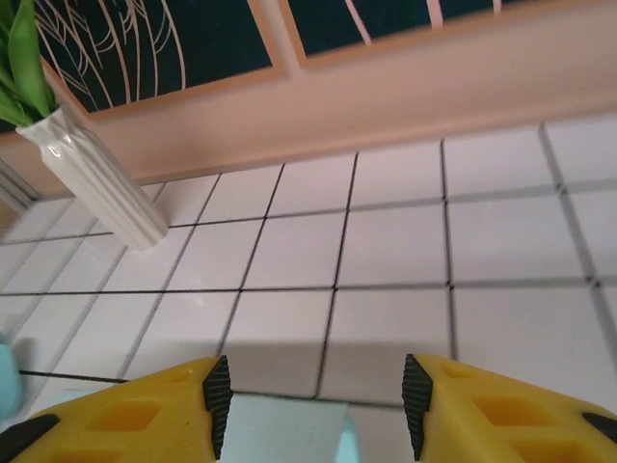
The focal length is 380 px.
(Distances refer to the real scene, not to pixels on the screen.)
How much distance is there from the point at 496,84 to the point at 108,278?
507 mm

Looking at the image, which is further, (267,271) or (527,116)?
(527,116)

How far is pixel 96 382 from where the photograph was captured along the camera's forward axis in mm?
365

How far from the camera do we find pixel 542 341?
0.859 ft

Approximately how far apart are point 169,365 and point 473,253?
29.2 centimetres

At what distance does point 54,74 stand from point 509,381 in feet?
2.116

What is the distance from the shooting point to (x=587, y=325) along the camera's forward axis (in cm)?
25.9

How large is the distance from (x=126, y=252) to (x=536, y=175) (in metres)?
0.478

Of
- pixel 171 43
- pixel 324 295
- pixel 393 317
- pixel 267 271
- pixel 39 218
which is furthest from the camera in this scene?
pixel 39 218

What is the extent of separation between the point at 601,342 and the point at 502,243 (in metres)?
0.101

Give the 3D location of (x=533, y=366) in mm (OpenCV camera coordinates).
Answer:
(152, 88, 254)

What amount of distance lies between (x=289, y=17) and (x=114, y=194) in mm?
273

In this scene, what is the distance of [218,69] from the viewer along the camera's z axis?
46.9 centimetres

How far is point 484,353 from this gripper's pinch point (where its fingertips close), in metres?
0.221

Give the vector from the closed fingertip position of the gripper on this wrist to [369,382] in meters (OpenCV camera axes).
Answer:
(0.044, 0.075, 0.189)

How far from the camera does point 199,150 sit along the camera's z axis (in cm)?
57.2

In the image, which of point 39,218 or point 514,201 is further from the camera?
point 39,218

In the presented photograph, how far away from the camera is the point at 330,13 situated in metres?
0.396

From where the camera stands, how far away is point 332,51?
1.395 ft

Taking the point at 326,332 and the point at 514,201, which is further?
the point at 514,201

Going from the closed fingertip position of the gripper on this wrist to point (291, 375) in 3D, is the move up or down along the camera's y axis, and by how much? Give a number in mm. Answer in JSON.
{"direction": "down", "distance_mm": 78}

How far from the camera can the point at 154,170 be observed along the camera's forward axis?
614mm

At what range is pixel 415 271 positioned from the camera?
1.092 ft

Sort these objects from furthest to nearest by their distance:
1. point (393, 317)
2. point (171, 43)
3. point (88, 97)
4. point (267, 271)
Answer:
1. point (88, 97)
2. point (171, 43)
3. point (267, 271)
4. point (393, 317)

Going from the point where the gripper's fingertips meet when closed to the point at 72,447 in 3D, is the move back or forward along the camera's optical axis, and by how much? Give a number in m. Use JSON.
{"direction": "back", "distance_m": 0.036}

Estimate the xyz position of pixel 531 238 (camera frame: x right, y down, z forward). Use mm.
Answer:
(187, 3, 317)

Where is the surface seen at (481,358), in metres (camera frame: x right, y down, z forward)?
(0.123, 0.087, 0.268)
